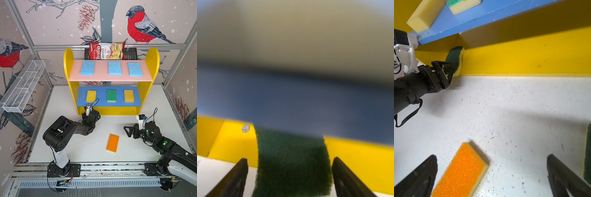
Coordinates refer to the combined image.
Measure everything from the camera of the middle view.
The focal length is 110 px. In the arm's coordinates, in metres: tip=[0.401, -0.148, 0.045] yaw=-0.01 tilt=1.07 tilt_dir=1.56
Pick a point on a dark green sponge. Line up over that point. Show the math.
Dark green sponge: at (292, 161)
Going straight down, the gripper lands at: (288, 161)
Offset right in the image ≈ 0.004 m
Offset up in the image ≈ 0.000 m
Image right, in the arm's axes = (cos(yaw), sin(yaw)) = (cos(-0.01), sin(-0.01)) = (1.000, -0.010)
Image up, in the arm's axes = (-sin(yaw), cos(yaw)) = (0.010, 1.000)
Move = offset right × image right + offset up × image up = 0.004 × (1.000, -0.010) + 0.000 × (0.010, 1.000) = (0.004, 0.000) m
Goal = tip + move = (0.401, -0.148) + (0.004, 0.000) = (0.405, -0.148) m
Distance to move = √(0.004² + 0.000²) = 0.004 m
Lined up already (within 0.02 m)? 0.004 < 0.02, so yes
